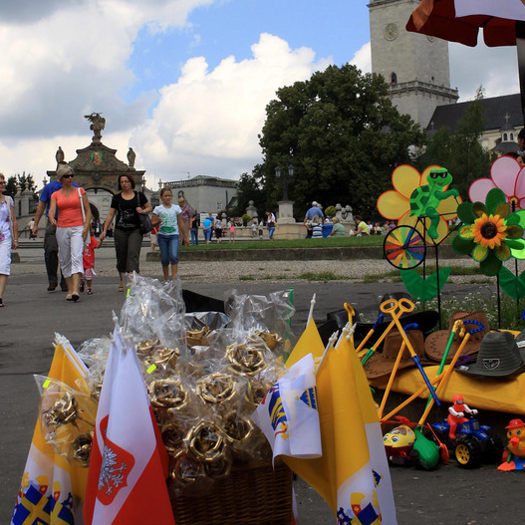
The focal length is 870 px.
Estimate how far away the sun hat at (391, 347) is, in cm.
506.2
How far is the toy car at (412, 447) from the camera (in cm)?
429.3
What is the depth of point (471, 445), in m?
4.24
